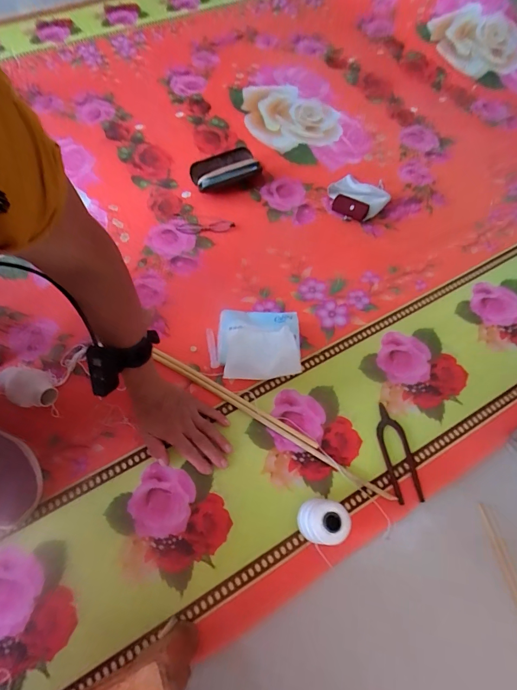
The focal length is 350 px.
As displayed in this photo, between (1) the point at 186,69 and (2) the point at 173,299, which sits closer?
(2) the point at 173,299

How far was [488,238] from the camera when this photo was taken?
29.29 inches

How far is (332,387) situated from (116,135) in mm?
760

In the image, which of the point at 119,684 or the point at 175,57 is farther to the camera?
the point at 175,57

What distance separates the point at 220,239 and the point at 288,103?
0.383 meters

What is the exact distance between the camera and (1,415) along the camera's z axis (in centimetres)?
55.5

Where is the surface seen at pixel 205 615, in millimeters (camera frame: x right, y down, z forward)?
(-69, 351, 458)

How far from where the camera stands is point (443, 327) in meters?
0.648

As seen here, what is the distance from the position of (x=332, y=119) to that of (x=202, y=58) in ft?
1.173

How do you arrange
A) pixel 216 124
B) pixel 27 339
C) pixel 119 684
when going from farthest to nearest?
pixel 216 124, pixel 27 339, pixel 119 684

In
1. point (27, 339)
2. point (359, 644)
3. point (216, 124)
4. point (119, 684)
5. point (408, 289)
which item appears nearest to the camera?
point (119, 684)

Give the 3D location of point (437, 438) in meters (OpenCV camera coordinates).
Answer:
(0.287, 0.150, 0.567)

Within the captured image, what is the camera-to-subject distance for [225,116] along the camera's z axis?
84.3cm

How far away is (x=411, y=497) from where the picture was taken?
1.723ft

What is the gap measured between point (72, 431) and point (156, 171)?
0.570m

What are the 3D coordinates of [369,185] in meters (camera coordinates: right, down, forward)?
(0.244, -0.351, 0.777)

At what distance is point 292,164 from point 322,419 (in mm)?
561

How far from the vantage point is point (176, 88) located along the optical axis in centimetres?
89.0

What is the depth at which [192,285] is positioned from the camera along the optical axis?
2.227 feet

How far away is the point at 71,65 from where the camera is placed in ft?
3.062

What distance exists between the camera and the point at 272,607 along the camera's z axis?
1.518 feet

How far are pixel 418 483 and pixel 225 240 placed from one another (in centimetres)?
55.4

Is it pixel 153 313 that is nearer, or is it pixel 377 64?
pixel 153 313
